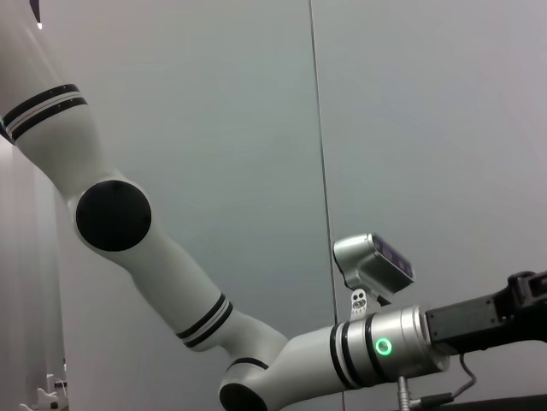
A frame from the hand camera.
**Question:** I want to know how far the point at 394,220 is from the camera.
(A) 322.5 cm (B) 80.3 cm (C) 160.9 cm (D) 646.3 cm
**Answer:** B

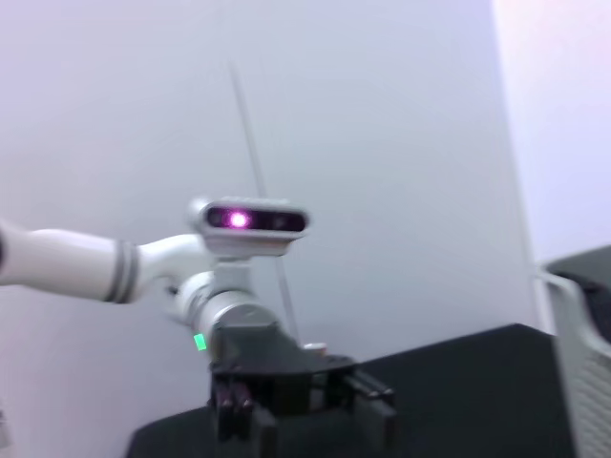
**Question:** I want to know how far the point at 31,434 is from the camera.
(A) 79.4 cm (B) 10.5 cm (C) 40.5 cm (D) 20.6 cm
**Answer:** A

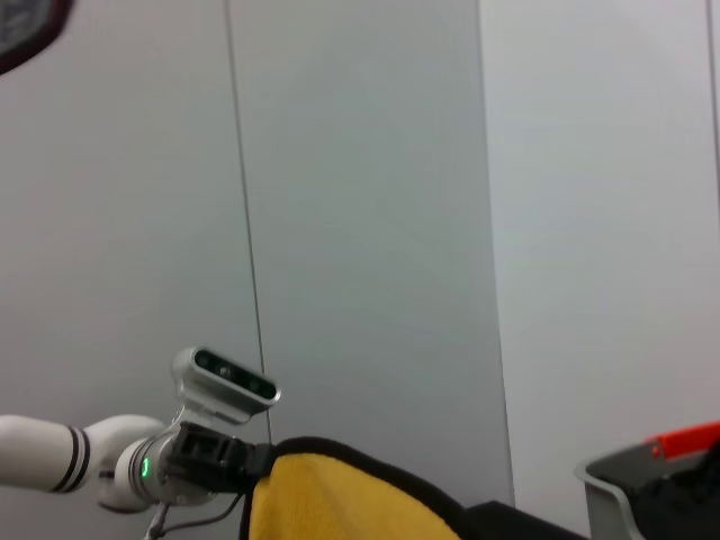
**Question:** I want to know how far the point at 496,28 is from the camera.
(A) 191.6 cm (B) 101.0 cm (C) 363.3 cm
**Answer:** B

